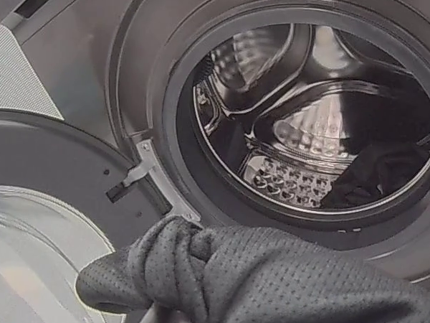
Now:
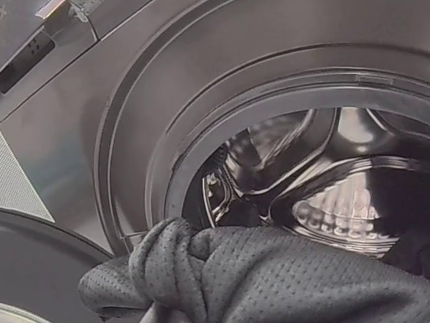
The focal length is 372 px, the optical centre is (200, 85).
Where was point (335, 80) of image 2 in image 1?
[295, 2]
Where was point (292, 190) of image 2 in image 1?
[272, 110]
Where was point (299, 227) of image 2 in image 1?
[279, 144]
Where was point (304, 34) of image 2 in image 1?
out of view
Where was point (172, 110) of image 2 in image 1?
[170, 27]
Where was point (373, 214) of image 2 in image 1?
[343, 135]
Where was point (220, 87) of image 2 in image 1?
[208, 8]
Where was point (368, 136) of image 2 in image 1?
[341, 64]
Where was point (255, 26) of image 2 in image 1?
out of view
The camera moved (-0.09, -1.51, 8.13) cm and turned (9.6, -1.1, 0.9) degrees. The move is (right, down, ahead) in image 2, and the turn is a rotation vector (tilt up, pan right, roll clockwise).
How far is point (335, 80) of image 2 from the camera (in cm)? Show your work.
In image 1: (295, 2)
Lens distortion: too large to triangulate
Estimated depth ≈ 22.4 cm
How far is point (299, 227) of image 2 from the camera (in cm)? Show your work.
In image 1: (279, 144)
Lens distortion: too large to triangulate
Estimated depth ≈ 61.9 cm
